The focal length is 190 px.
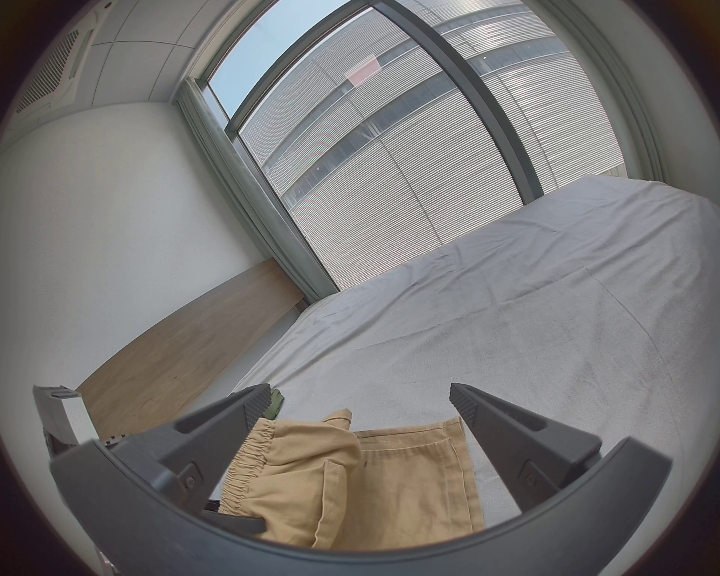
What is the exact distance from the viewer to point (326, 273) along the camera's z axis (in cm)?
142.5

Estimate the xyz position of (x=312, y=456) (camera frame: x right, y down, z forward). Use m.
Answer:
(-0.042, 0.152, 0.138)

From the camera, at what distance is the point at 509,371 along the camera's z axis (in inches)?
8.84

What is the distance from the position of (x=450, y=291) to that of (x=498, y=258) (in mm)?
192

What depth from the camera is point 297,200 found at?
128.1 centimetres

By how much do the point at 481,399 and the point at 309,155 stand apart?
1449 millimetres

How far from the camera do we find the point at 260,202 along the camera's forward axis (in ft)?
3.80

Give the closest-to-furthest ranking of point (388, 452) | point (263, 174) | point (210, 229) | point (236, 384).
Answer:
point (388, 452) → point (236, 384) → point (210, 229) → point (263, 174)

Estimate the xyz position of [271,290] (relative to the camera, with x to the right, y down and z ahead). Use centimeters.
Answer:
(-59.9, 1.8, 124.9)

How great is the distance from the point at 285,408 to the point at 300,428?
402mm

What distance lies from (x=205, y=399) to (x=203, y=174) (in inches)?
61.99

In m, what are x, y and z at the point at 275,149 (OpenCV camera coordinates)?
(-0.616, -1.012, 1.168)

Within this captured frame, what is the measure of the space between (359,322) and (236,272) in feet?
3.22

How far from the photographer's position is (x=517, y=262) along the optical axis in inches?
16.66

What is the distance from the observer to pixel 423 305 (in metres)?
0.54

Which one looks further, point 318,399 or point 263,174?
point 263,174

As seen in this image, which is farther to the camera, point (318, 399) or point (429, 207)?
point (429, 207)

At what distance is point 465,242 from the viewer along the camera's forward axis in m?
0.78

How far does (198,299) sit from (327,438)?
1098 millimetres

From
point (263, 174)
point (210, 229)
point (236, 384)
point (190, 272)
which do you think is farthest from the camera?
point (263, 174)

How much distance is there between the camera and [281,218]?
1222 millimetres

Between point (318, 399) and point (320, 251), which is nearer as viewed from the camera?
point (318, 399)

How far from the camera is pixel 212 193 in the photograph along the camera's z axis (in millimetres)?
1174
